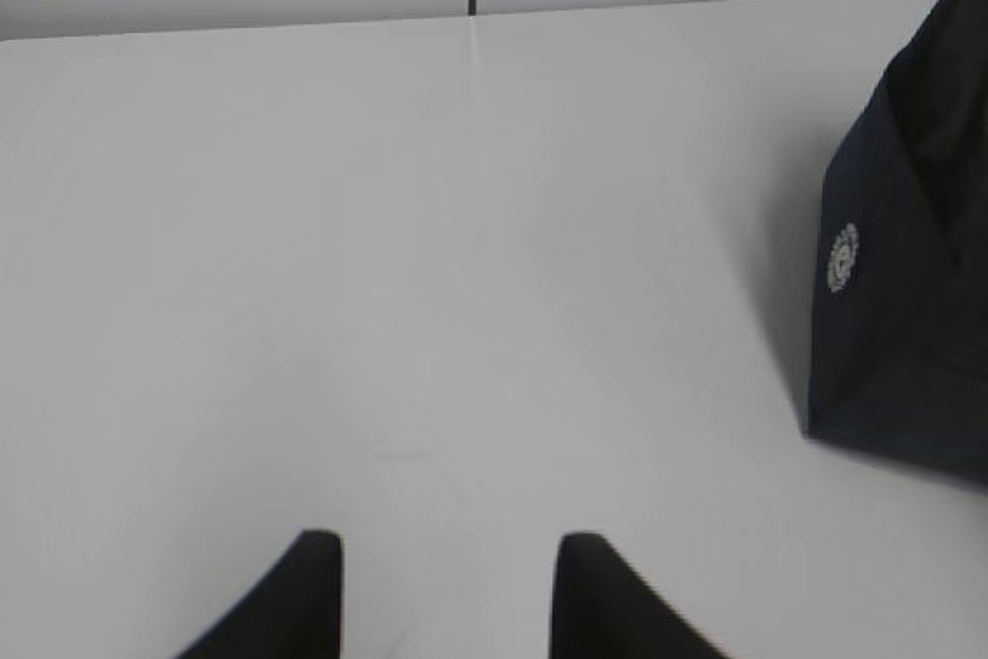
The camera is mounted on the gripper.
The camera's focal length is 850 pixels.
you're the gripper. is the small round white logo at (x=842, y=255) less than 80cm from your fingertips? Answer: Yes
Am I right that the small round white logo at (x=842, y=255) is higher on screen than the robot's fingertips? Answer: Yes
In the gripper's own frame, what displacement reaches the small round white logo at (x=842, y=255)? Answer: Right: 19.7cm, down: 3.6cm and forward: 31.2cm
